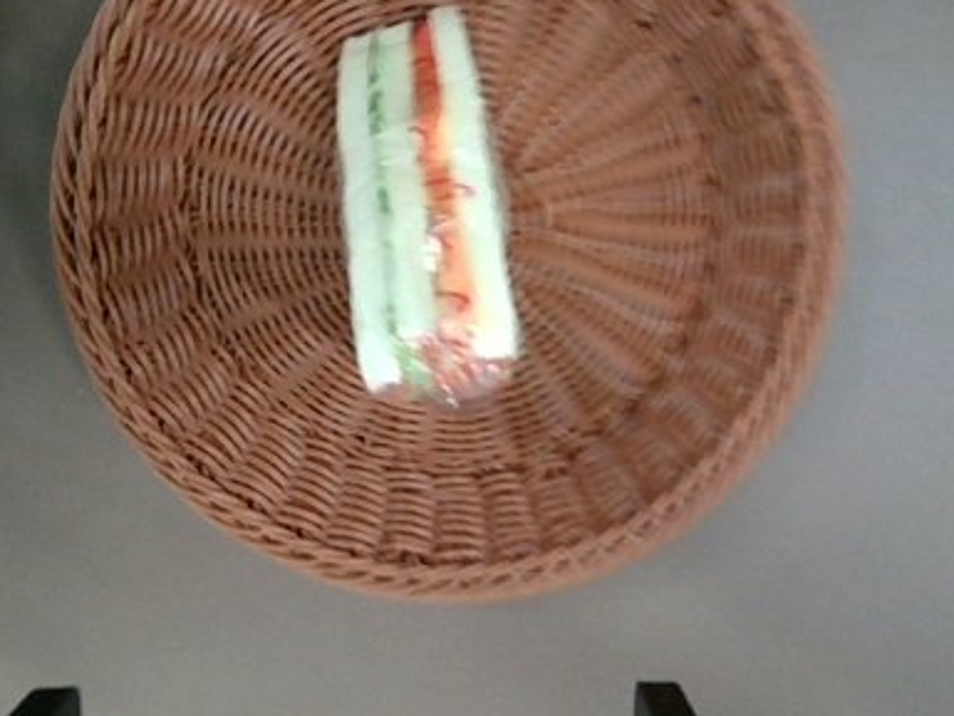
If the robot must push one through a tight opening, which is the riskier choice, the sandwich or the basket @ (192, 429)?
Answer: The basket
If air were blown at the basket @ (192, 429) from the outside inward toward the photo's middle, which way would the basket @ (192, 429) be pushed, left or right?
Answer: Right
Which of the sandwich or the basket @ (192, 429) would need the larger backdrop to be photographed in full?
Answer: The basket
